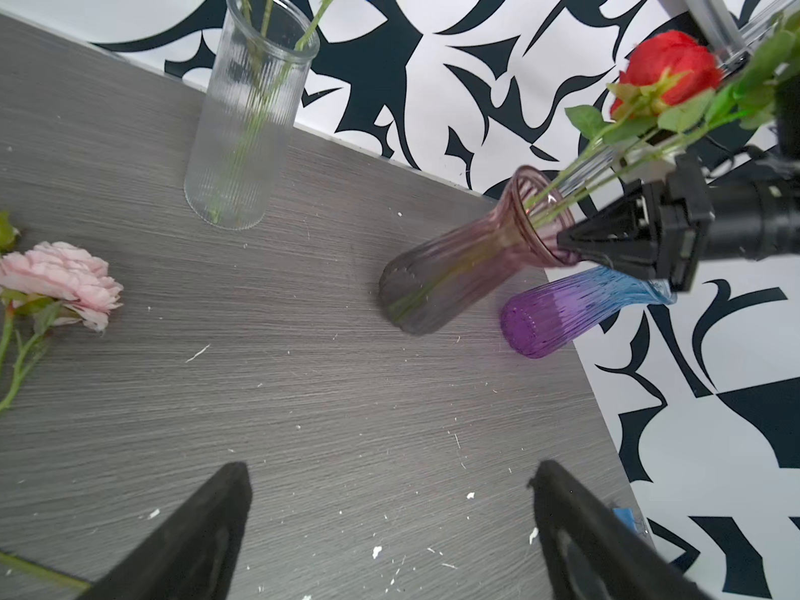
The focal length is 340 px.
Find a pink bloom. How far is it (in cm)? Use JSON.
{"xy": [57, 270], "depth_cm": 23.1}
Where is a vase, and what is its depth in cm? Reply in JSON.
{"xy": [433, 280], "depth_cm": 38.9}
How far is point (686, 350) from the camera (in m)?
0.597
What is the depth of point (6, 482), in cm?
21.9
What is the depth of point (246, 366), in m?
0.328
